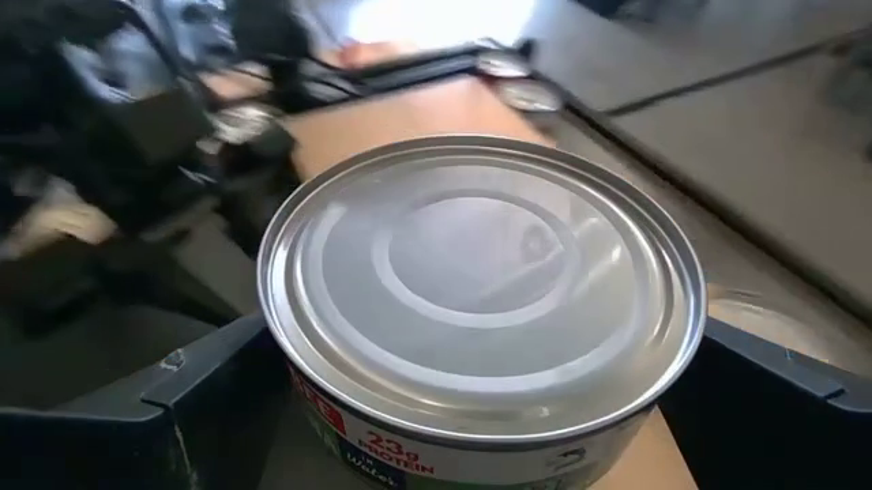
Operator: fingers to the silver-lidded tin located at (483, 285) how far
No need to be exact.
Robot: 1 inch.
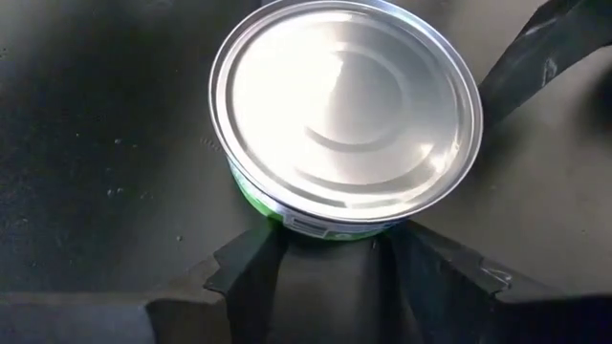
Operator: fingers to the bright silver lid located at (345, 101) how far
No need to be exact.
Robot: 2 inches.
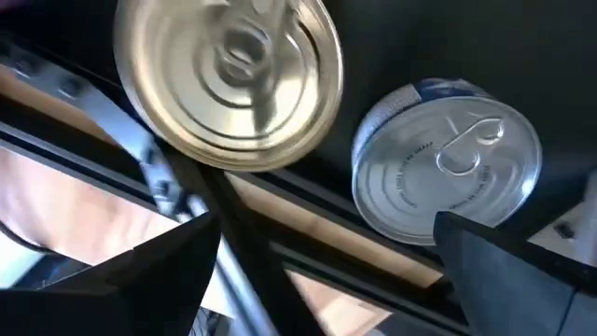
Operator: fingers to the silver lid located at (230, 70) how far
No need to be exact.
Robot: 3 inches.
